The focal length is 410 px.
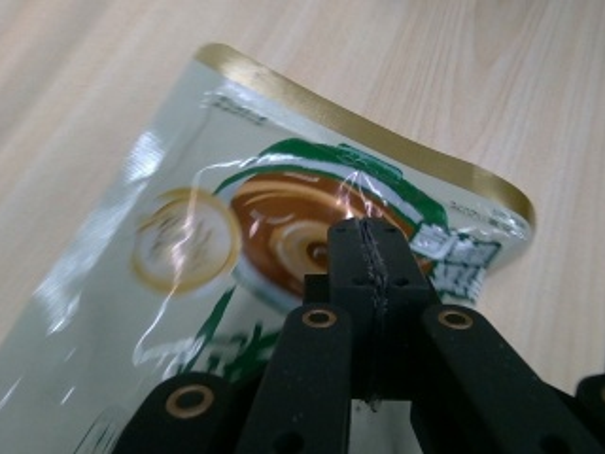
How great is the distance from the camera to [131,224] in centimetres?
12.2

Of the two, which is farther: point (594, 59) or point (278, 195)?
point (594, 59)

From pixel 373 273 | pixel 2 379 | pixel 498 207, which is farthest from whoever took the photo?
pixel 498 207

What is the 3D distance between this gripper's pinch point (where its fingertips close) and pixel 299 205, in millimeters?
22

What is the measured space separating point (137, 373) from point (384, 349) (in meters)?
0.070

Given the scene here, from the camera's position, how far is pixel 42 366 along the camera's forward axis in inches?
4.26

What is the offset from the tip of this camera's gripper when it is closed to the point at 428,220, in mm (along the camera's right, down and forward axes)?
(20, -9, 3)

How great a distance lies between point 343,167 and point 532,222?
0.070 m

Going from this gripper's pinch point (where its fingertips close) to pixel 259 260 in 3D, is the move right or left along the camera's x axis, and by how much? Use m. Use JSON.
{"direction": "left", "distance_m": 0.028}

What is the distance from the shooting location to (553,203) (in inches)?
5.71

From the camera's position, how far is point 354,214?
0.103 meters

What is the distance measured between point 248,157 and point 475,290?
0.250 ft

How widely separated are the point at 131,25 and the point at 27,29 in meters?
0.031

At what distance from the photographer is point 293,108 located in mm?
139

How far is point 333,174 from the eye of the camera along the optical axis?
0.403ft

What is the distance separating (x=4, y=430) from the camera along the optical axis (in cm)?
10.3

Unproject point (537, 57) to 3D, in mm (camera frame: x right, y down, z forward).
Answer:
(98, -70, 164)

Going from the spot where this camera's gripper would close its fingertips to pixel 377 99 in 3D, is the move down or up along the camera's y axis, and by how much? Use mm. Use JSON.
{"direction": "up", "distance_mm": 54}

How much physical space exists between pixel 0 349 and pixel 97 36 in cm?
9.8

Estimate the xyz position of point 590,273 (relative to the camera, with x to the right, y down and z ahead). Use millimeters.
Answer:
(102, 16, 139)

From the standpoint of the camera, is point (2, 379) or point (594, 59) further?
point (594, 59)

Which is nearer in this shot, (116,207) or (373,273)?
(373,273)

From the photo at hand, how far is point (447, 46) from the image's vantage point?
0.521ft

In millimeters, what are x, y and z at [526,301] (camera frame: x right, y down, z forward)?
(75, 25, 132)

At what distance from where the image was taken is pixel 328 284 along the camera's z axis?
0.087 m

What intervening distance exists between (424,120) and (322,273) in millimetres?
81

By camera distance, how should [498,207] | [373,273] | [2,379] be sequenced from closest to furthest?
[373,273]
[2,379]
[498,207]
